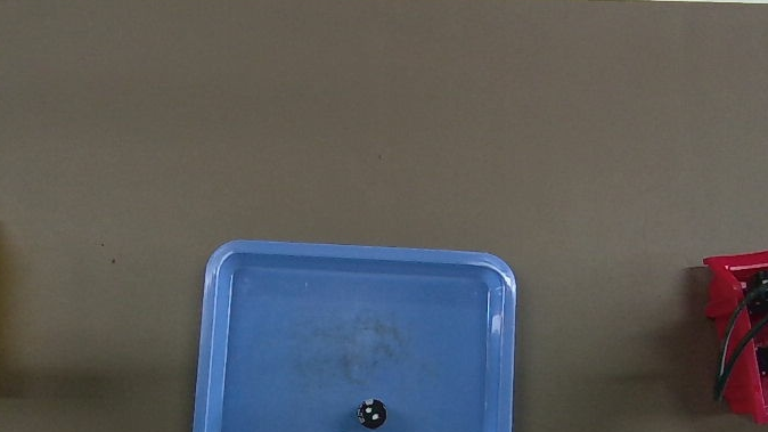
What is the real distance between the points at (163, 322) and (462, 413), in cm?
34.1
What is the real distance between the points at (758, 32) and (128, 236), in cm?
75.2
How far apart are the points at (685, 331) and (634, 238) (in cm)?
11.6
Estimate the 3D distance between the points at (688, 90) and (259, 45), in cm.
49.2
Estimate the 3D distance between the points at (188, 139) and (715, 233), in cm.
60.1
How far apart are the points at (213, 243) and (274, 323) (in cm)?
11.6
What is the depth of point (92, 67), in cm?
88.8
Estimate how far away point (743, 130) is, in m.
0.882
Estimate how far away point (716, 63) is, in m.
0.889
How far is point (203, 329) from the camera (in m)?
0.847
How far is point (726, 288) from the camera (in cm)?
82.2
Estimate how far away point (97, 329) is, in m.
0.856
